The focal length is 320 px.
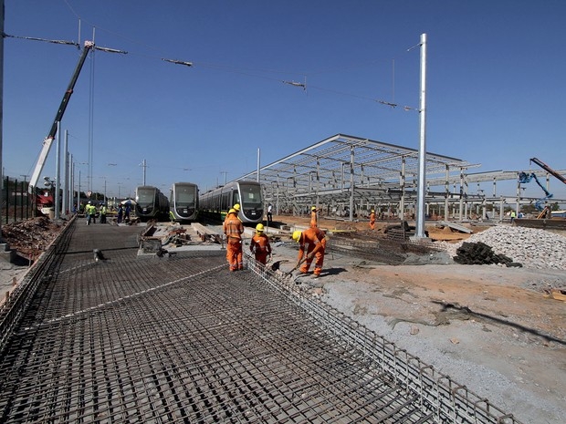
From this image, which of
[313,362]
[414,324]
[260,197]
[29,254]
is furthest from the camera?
[260,197]

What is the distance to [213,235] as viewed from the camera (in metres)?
12.2

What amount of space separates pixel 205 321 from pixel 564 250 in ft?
40.9

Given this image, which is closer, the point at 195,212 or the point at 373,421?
the point at 373,421

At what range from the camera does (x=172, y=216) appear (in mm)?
21047

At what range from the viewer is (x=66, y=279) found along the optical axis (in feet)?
20.1

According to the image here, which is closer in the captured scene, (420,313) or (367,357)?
(367,357)

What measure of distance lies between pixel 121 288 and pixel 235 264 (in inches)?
93.4

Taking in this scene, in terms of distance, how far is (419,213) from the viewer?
41.1 ft

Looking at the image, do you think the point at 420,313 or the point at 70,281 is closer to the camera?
the point at 420,313

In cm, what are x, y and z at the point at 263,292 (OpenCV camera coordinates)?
(-34, 139, 550)

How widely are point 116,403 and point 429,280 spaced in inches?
254

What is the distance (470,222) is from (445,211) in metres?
3.72

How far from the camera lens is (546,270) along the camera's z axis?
8977mm

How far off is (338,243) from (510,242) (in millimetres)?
6358

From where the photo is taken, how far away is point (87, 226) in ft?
63.2

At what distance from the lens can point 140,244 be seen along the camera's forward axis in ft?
32.8

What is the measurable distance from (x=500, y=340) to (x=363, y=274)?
3735 mm

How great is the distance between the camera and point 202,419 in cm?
229

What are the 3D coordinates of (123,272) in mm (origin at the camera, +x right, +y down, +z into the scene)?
(-3487, 1319, 6930)

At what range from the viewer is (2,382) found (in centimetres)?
266

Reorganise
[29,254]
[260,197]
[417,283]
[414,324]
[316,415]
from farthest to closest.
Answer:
1. [260,197]
2. [29,254]
3. [417,283]
4. [414,324]
5. [316,415]

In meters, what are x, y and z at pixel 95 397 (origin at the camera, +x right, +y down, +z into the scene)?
(-1.49, 1.47, 2.51)
